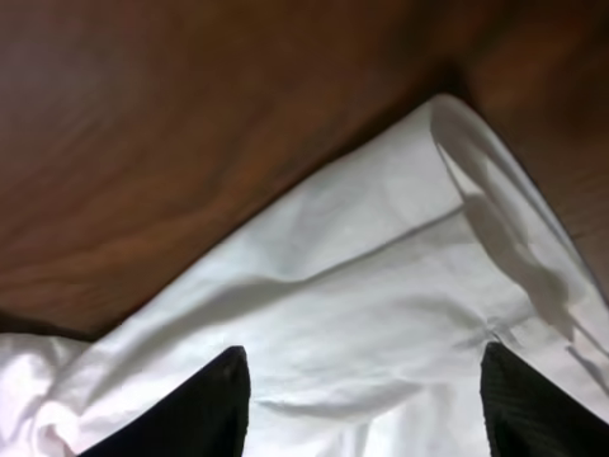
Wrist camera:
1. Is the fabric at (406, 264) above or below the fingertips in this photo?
above
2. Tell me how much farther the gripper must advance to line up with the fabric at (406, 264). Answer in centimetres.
6.4
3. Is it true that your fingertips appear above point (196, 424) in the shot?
yes
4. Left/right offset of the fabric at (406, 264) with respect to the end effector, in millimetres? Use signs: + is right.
+17
